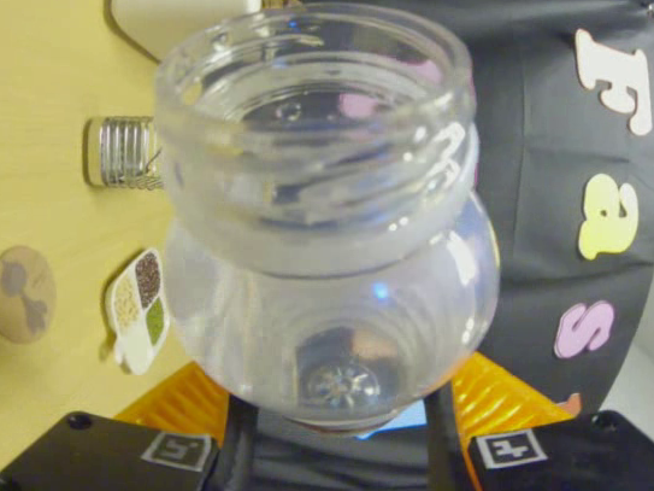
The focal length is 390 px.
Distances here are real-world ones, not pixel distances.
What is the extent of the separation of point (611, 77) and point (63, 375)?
1.347 m

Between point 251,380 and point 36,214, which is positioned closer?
point 251,380

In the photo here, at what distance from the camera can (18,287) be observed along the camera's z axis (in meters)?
0.233

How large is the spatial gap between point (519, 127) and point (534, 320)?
55.3 cm

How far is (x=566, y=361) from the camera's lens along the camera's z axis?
957 mm

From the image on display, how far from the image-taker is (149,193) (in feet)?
1.601

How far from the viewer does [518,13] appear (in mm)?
746

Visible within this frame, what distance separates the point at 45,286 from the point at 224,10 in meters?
0.333

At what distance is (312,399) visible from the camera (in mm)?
87

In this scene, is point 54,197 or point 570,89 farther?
point 570,89

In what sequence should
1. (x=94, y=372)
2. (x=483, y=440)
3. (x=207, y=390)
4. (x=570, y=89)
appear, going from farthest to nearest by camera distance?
(x=570, y=89) > (x=94, y=372) > (x=207, y=390) > (x=483, y=440)

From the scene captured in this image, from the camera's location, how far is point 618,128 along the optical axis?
841 mm

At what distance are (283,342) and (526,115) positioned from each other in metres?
0.933

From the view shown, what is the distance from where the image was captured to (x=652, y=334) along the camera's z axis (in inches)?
42.59

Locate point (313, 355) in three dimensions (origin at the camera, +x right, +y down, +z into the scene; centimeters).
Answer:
(-0.3, 2.8, 8.4)

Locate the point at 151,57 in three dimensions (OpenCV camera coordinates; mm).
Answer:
(-239, -273, 429)

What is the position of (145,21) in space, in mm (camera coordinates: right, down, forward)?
(-192, -250, 308)

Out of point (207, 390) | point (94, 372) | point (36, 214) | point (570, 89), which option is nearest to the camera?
point (207, 390)

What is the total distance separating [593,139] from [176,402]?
1.101 m

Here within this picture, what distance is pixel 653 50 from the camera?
0.818m

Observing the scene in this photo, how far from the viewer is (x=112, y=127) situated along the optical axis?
0.328 metres

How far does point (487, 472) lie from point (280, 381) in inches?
2.01

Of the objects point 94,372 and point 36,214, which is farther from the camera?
point 94,372
